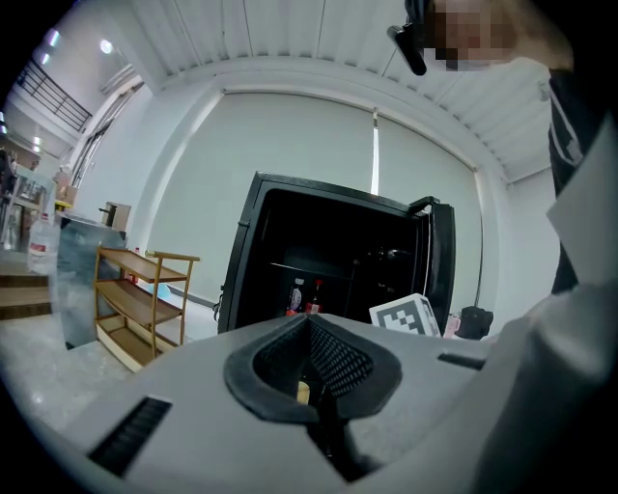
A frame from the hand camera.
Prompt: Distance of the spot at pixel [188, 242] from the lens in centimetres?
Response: 90.4

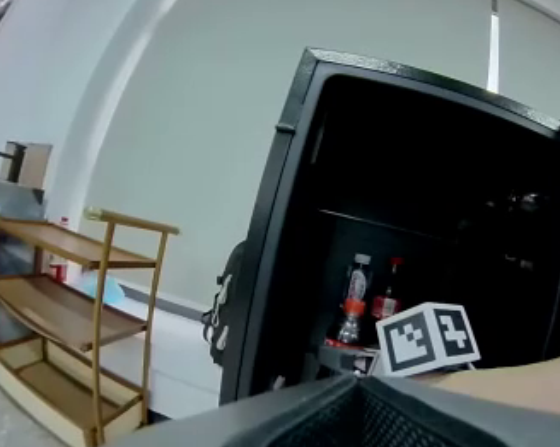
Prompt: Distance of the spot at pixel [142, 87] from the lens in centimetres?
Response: 123.0

